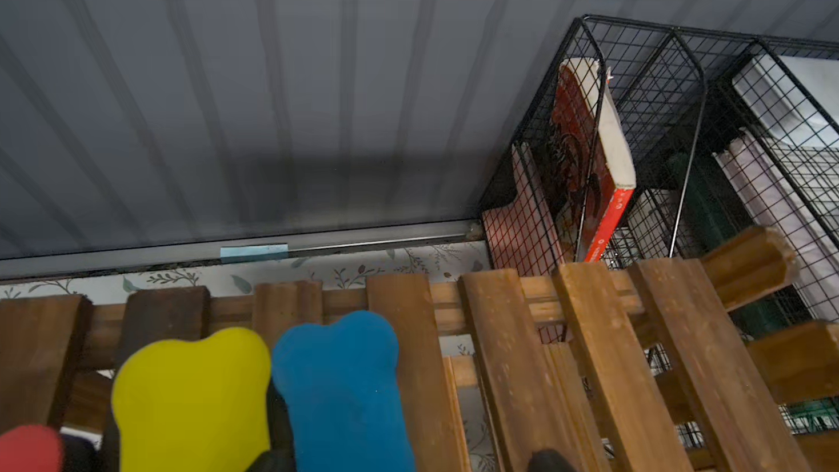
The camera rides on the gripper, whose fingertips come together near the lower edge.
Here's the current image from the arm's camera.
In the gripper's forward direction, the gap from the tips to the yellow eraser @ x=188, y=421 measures 0.8 centimetres.
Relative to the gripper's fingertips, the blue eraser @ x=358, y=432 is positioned 1.1 centimetres left, 0.6 centimetres up and 0.6 centimetres forward.
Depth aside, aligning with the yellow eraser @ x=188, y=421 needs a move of 5.6 centimetres left and 0.6 centimetres up.
